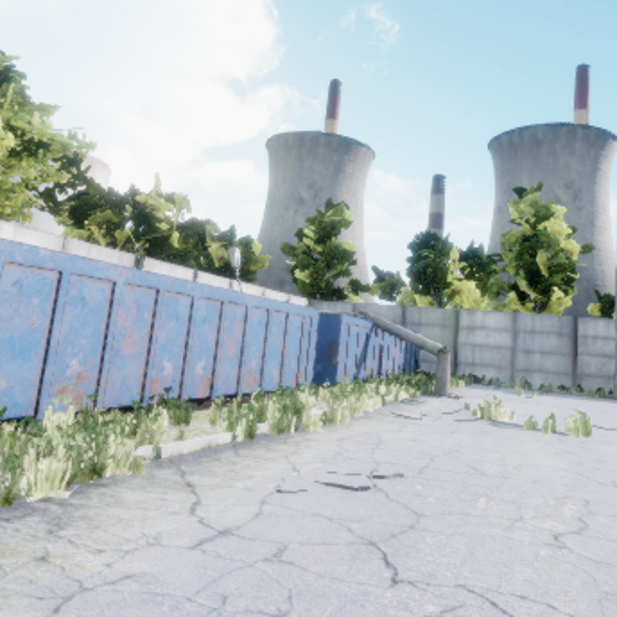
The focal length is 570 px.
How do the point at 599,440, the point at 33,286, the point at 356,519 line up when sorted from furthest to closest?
the point at 599,440
the point at 33,286
the point at 356,519

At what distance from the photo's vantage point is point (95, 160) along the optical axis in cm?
5720

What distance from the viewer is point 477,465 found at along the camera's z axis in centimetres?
794

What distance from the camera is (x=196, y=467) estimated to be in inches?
263

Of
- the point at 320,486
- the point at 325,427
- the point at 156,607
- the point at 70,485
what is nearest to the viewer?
the point at 156,607

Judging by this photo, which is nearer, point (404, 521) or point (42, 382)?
point (404, 521)

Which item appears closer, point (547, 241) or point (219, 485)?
point (219, 485)

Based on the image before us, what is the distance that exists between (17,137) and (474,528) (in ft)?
57.7

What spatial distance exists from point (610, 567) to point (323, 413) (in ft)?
21.4

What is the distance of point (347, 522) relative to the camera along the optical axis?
5.05 meters

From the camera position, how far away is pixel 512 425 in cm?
1268

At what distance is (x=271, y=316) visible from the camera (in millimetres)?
13256

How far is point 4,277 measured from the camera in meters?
6.99

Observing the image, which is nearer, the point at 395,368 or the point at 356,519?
the point at 356,519

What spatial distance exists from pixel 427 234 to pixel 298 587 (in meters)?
33.6

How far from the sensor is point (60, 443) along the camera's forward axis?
5520mm

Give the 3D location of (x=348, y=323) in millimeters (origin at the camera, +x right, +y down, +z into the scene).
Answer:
(1327, 381, 17924)

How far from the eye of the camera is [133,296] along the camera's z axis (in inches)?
356

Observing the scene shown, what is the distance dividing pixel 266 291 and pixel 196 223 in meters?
6.99

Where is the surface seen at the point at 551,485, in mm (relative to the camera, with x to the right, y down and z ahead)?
(2973, 2100, 7039)

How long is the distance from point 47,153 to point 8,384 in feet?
45.0

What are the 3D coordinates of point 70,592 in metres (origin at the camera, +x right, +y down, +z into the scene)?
(-1.28, 1.53, 3.50)

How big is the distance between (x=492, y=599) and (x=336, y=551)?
3.75 ft
